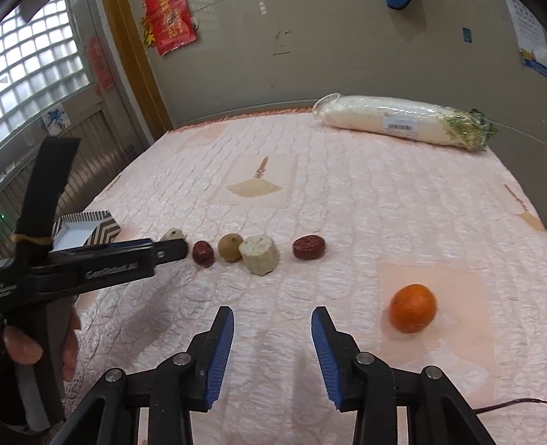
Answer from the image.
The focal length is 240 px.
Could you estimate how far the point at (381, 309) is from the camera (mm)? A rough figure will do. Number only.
152
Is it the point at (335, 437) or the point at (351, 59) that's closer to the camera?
point at (335, 437)
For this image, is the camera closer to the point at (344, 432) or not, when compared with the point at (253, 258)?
yes
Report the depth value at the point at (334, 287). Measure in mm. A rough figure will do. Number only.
176
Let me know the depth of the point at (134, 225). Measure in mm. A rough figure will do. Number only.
303
